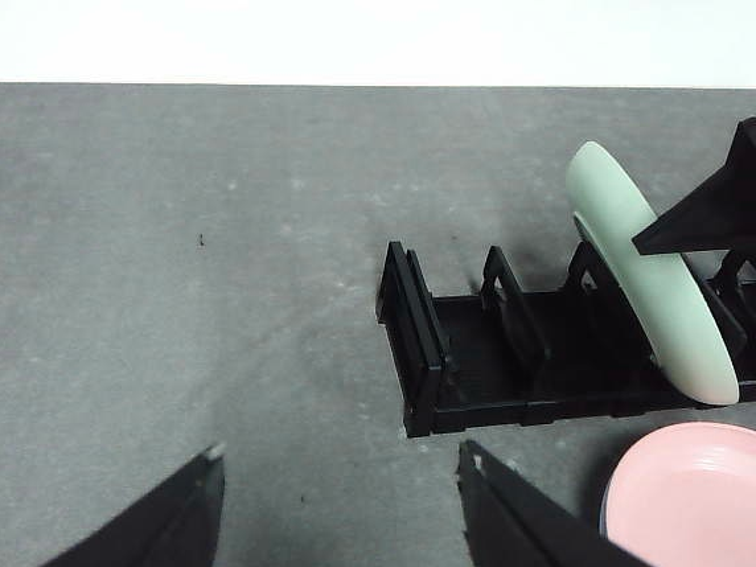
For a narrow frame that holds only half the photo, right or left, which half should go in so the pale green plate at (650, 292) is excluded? Left
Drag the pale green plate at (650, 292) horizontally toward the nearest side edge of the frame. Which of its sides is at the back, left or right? Left
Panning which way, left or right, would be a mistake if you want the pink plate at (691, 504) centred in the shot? Left
